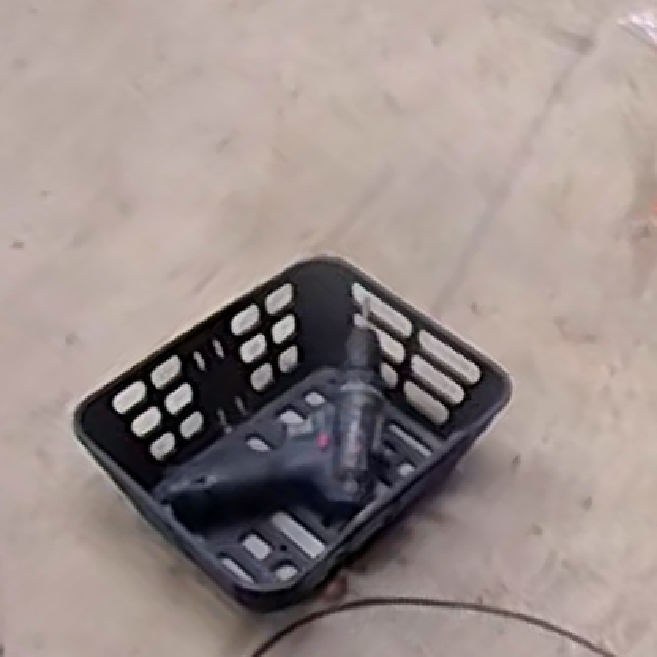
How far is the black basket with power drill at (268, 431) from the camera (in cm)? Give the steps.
Opposite edges: (165, 539), (426, 313)
Physical span ≈ 31.7 cm
Span in pixels = √((426 − 165)² + (539 − 313)²) = 345 px
Focal length ≈ 1200 px
Depth = focal length × physical span / span in pixels = 1200 × 31.7 / 345 = 110.3 cm
